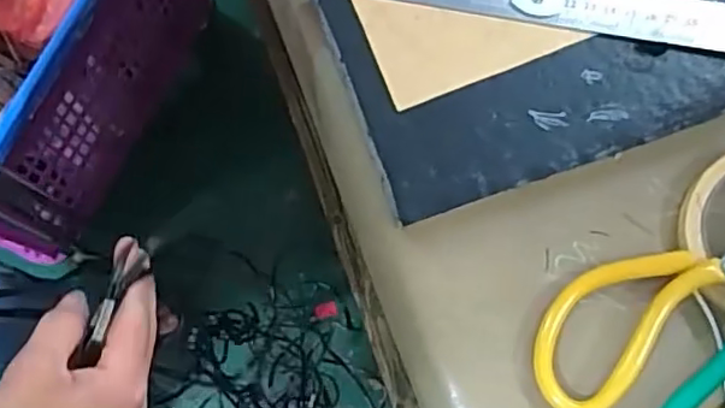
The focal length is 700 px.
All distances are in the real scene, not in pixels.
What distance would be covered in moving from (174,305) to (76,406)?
2.376ft

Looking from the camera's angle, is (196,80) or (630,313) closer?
(630,313)

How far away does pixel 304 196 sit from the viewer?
107.0 cm

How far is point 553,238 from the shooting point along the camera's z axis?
368mm

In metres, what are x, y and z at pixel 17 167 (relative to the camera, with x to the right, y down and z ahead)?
(-0.425, -0.044, 0.851)

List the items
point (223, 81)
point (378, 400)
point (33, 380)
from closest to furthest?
1. point (33, 380)
2. point (378, 400)
3. point (223, 81)

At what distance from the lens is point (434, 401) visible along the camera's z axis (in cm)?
35.7

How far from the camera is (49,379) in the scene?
306 millimetres

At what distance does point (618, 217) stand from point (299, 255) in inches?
28.62

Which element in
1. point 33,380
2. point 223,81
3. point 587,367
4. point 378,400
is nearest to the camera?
point 33,380

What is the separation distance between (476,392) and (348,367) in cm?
68.7

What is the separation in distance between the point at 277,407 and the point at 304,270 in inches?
8.11

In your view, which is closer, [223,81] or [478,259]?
[478,259]

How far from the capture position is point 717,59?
14.35 inches

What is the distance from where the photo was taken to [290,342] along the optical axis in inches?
40.05

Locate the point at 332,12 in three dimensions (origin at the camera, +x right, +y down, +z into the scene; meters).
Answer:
(-0.016, -0.100, 0.376)

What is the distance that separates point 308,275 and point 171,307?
0.207 meters

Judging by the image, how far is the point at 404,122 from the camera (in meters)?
0.356

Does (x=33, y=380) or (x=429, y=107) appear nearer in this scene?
(x=33, y=380)

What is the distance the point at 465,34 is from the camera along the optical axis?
0.367 metres

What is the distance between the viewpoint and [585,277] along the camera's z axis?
1.179ft

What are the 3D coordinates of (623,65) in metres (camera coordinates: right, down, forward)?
(0.130, -0.068, 0.364)

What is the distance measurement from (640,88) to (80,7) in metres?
0.534
